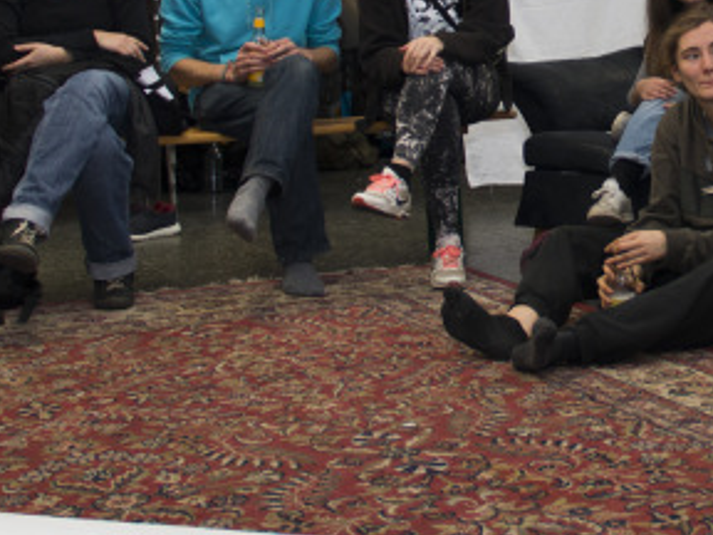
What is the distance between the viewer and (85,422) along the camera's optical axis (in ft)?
8.37

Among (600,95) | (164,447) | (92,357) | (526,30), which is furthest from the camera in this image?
(526,30)

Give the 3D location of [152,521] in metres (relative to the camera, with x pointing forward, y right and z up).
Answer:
(1.97, -0.29, -0.36)

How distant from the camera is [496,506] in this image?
1959 millimetres

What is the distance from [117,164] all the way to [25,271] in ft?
1.51

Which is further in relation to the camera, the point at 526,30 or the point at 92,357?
the point at 526,30

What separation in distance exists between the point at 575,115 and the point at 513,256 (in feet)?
1.68

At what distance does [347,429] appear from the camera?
242cm

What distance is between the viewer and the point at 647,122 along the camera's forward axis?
3.74 meters

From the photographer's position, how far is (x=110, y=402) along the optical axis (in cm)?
270

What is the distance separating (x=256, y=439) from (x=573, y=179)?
202 centimetres

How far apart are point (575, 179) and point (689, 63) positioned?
1.04 m

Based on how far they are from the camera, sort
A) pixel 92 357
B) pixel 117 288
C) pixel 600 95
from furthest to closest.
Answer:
1. pixel 600 95
2. pixel 117 288
3. pixel 92 357

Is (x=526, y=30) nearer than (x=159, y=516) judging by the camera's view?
No

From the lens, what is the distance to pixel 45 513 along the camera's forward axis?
2.01m

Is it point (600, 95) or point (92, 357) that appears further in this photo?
point (600, 95)

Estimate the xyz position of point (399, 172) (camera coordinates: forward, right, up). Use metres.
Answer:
(3.73, 0.12, 0.27)

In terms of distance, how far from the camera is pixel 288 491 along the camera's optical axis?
6.81 ft

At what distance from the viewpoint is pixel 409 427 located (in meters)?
2.41

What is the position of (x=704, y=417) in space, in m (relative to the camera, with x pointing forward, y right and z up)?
(2.38, 0.62, -0.27)

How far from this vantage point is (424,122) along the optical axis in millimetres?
3834

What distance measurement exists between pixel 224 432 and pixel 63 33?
1.84 m

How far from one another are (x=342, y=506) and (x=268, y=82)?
2.04 m
